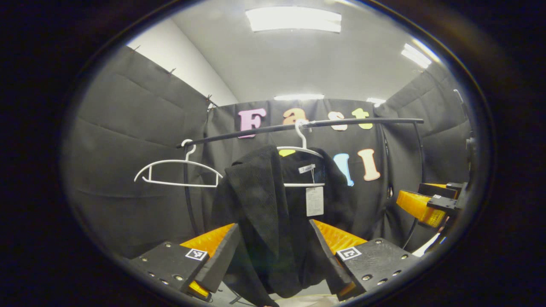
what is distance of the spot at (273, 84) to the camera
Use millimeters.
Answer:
2411
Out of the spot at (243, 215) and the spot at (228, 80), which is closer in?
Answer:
spot at (243, 215)
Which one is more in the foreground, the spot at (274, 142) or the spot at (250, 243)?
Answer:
spot at (250, 243)
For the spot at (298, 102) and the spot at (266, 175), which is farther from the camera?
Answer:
spot at (298, 102)
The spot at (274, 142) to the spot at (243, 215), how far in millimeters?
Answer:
1012
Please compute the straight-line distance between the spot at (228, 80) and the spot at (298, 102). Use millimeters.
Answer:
1850
